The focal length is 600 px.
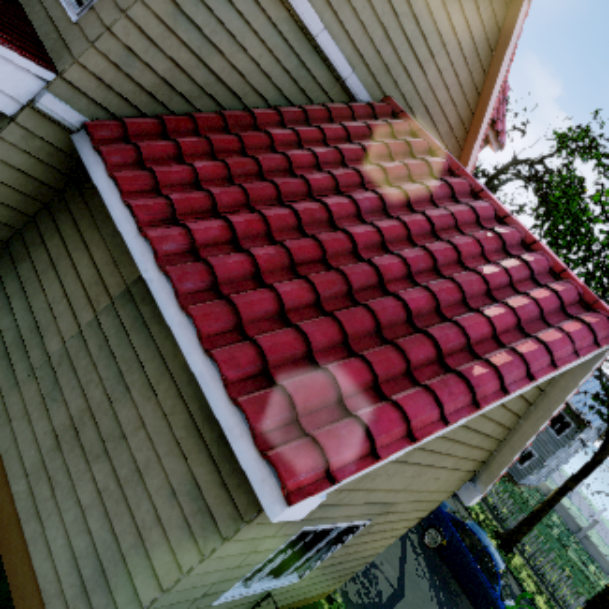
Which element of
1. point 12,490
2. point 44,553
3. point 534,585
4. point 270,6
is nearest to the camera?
point 44,553

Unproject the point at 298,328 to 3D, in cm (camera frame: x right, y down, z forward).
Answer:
(-3, 22, 592)

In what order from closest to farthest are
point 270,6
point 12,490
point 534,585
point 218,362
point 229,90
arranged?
1. point 218,362
2. point 12,490
3. point 270,6
4. point 229,90
5. point 534,585

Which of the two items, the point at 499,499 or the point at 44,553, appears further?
the point at 499,499

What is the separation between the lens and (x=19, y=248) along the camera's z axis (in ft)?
26.7

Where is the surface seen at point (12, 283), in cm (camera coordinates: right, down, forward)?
(-363, -29, 798)

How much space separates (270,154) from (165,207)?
1.77m

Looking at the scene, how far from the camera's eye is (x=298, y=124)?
8.54 metres

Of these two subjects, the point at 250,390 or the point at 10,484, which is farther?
the point at 10,484

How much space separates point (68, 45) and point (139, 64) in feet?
2.51

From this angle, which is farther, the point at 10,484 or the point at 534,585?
the point at 534,585

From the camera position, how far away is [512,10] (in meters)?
9.38

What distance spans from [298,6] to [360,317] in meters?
4.26

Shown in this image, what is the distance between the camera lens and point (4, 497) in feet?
23.0

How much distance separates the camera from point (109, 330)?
6.96 metres

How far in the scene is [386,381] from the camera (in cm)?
577

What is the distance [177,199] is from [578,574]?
36741mm

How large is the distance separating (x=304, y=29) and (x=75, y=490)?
6210 mm

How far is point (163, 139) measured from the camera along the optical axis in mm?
7611

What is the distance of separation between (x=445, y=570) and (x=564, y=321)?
13234 millimetres

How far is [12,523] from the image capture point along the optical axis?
22.5ft

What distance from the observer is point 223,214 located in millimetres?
6867

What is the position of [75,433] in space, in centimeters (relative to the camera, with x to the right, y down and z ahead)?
(-239, 135, 677)
